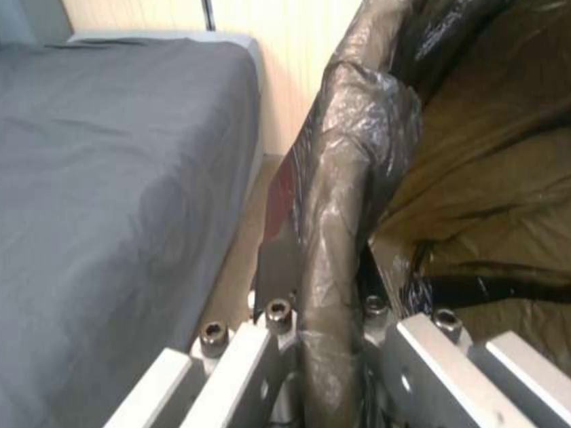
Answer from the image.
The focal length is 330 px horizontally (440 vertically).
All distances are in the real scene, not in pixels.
### How far would I have to move to get from point <136, 372> to point <514, 113> in a straight line? Tell me briefly.
That's roughly 425 mm.

### How far would I have to move to get from point <487, 412> to point <55, 131> in a straight line? Tell me briefly.
That's roughly 677 mm.

### How far would I have to move to get from point <508, 62> to point <73, 13> in a straight line? Tell me briefly.
That's roughly 1082 mm.

### Compare point <55, 131> with point <508, 62>: which one is closer to the camera? Tell me briefly.
Point <508, 62>, by the look of it.

### Estimate how far from the lens point <514, 113> is. Tell me briefly.
I'd estimate 187 mm.

### I want to know how far point <136, 372> is from the camera. Tell me briefly.
About 406 mm from the camera.

